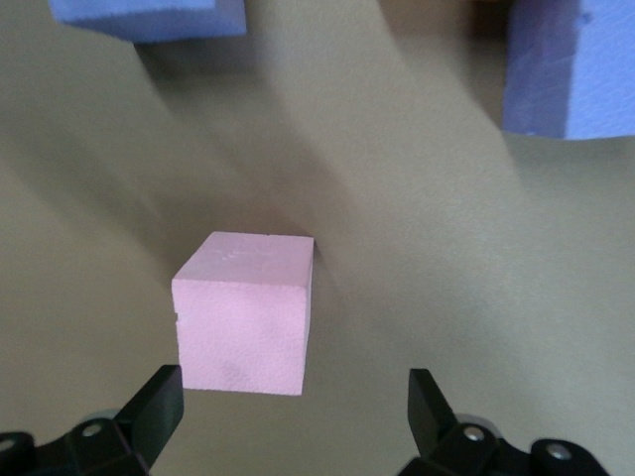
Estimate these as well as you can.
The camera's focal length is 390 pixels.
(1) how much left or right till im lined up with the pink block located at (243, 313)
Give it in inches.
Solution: The side offset from the fingertips to the pink block located at (243, 313) works out to 0.9 inches to the left.
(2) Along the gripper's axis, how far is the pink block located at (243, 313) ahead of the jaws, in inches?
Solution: The forward offset of the pink block located at (243, 313) from the gripper's fingertips along the gripper's axis is 0.3 inches.
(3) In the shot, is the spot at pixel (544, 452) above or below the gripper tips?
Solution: In the shot, the spot at pixel (544, 452) is below the gripper tips.
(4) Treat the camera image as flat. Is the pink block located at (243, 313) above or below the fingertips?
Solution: The pink block located at (243, 313) appears above the fingertips in the camera image.
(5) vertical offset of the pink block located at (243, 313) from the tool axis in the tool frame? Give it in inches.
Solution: The TCP, moving up or down in the tool frame to center on the pink block located at (243, 313), needs to go 1.2 inches up.
